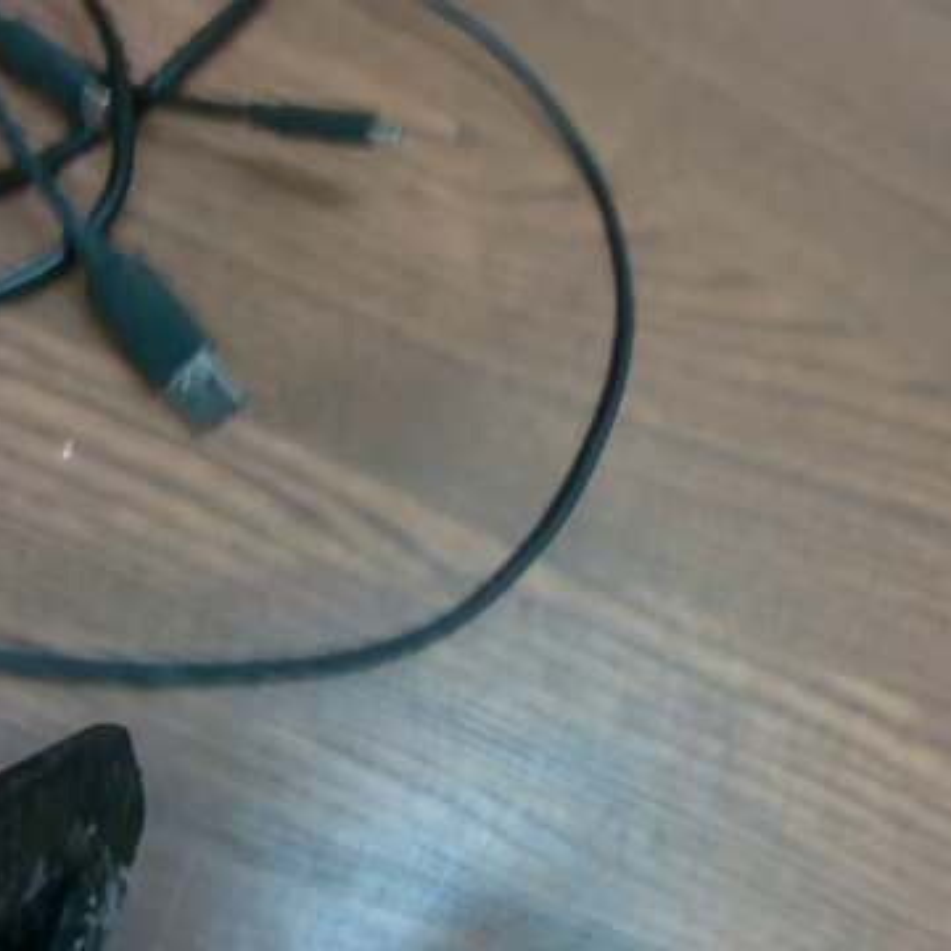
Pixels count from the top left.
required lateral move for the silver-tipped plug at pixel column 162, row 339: Left.
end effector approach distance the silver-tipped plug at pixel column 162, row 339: 96 millimeters.
